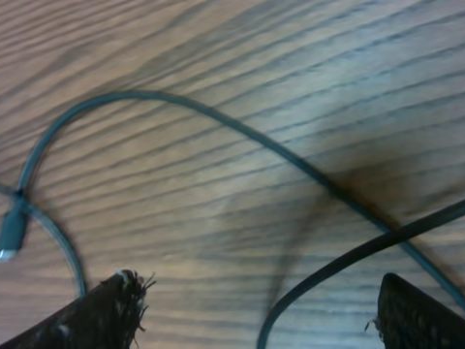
### Checking: how far is the plug from my camera right now? Answer in centimetres.
It's about 18.8cm away.

### Do you need to move left to be aligned with the plug? Answer yes or no.
yes

